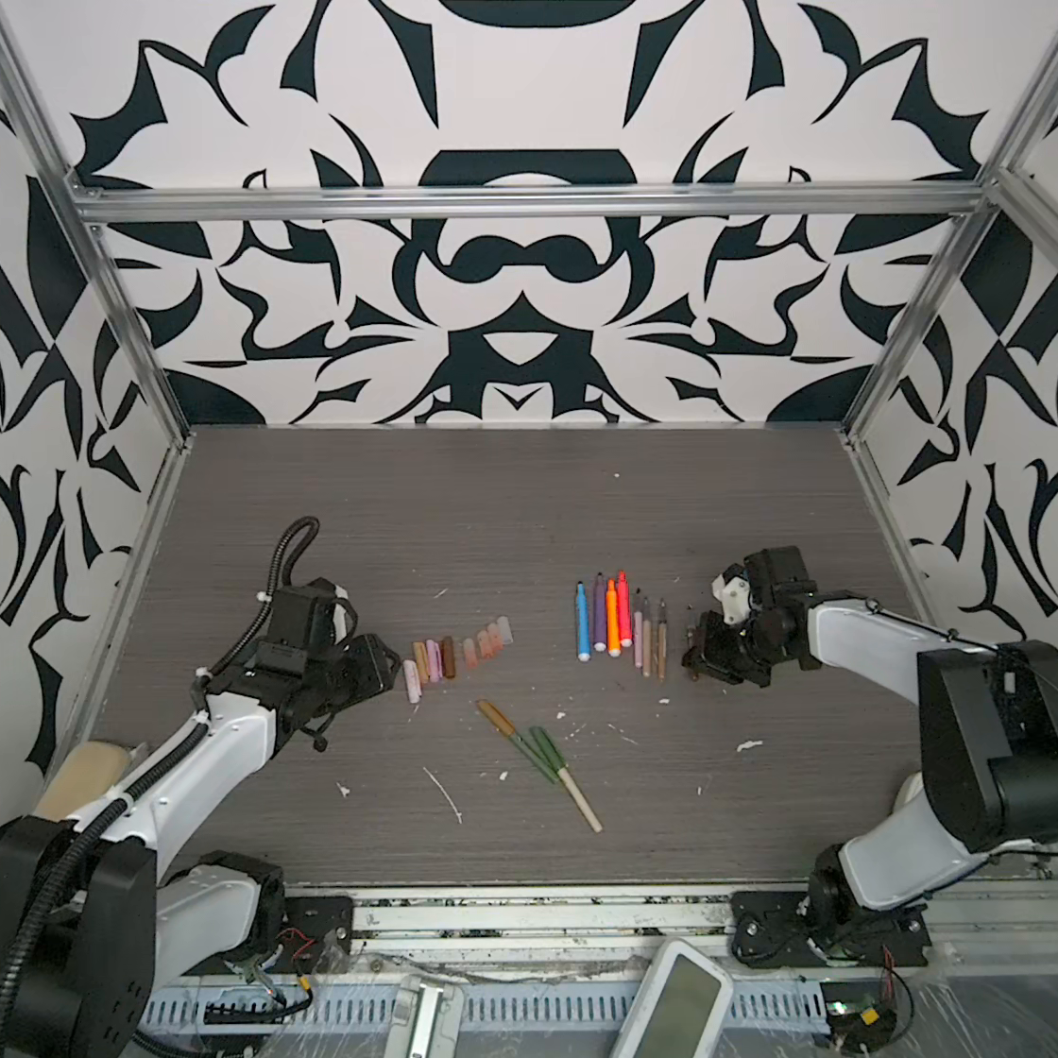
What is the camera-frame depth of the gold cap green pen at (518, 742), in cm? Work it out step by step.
Edges: (478, 701), (559, 782)
True size ≈ 13.5 cm
Apparent size = √((559 - 478)² + (782 - 701)²) = 115 px
Focal length ≈ 720 px
Depth = focal length · true size / apparent size = 720 · 13.5 / 115 = 84.5 cm
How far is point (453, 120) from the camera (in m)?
0.89
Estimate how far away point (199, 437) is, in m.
1.24
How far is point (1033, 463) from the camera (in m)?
0.88
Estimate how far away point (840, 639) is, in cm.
65.2
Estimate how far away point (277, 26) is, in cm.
80.2
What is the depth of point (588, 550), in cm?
107.9
